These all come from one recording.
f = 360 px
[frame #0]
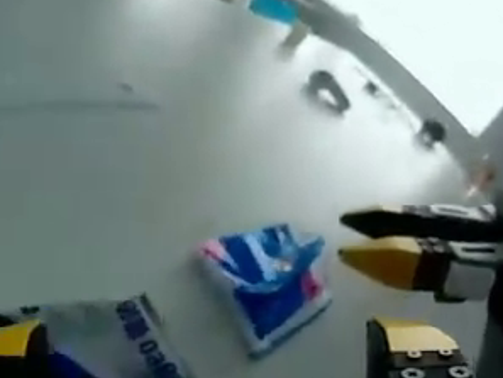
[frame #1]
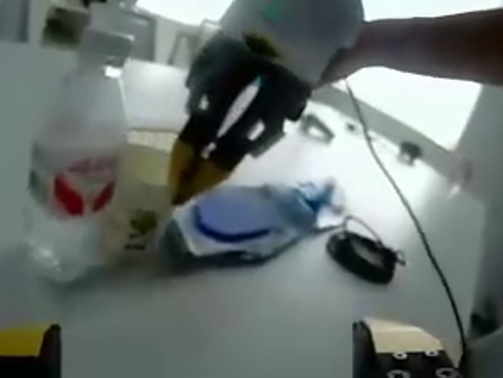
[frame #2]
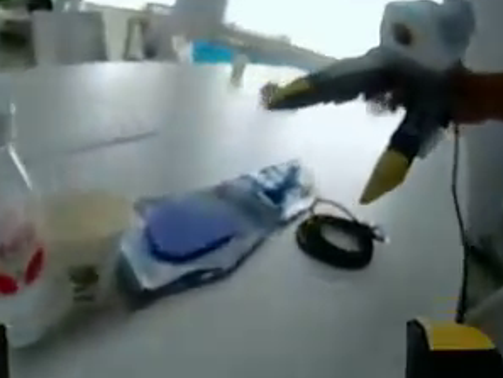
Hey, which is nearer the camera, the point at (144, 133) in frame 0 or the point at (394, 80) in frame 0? point at (144, 133) in frame 0
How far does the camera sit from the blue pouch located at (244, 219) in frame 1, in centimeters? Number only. 42.0
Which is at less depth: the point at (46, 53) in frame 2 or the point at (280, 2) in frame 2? point at (46, 53) in frame 2
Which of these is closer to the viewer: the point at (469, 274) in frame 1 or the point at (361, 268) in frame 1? point at (361, 268) in frame 1
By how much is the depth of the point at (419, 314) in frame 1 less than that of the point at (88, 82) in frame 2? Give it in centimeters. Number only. 45.6
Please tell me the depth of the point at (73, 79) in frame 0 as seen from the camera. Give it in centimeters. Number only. 38.1
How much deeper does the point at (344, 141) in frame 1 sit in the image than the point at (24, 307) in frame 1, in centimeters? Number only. 108.9
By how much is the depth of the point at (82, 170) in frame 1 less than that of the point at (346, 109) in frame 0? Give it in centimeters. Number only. 70.8
